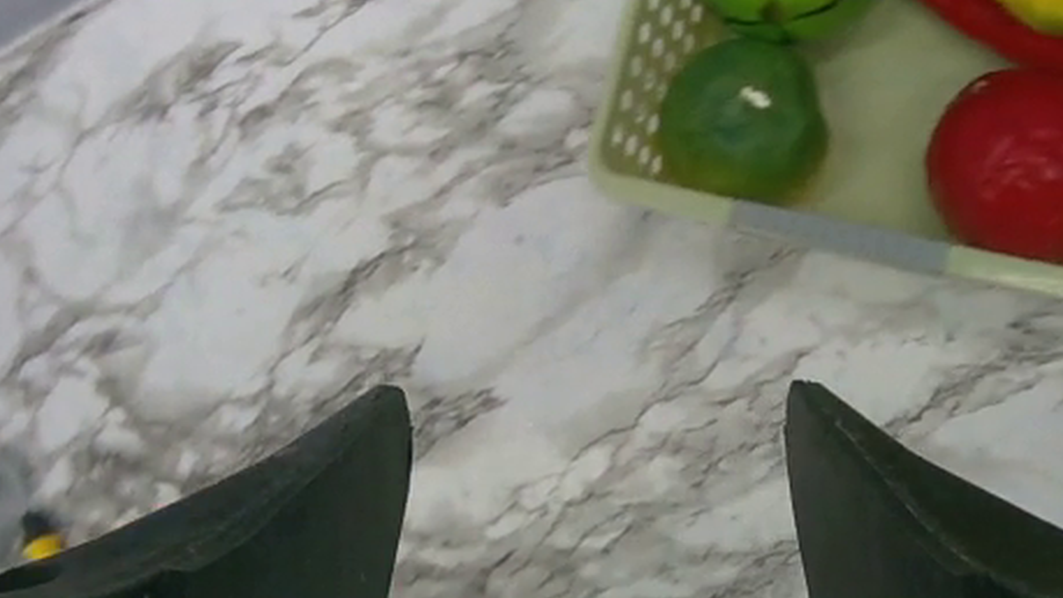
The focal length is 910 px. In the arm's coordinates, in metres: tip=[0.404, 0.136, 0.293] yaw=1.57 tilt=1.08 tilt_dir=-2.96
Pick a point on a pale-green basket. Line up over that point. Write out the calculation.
Pale-green basket: at (904, 246)
Where the gripper would land: (824, 432)
Error right in the image ≈ 0.043 m
Error up in the image ≈ 0.062 m
Image right, in the arm's axes = (cos(yaw), sin(yaw)) = (cos(1.57), sin(1.57)) = (0.001, 1.000)
Image up, in the arm's axes = (-sin(yaw), cos(yaw)) = (-1.000, 0.001)
Move = error right × image right + error up × image up = 0.043 × (0.001, 1.000) + 0.062 × (-1.000, 0.001) = (-0.062, 0.043) m
Goal = tip + move = (0.404, 0.136) + (-0.062, 0.043) = (0.342, 0.179) m
Distance to move = √((-0.062)² + 0.043²) = 0.075 m
Lined up before moving (within 0.02 m)? 0.075 ≥ 0.02, so no
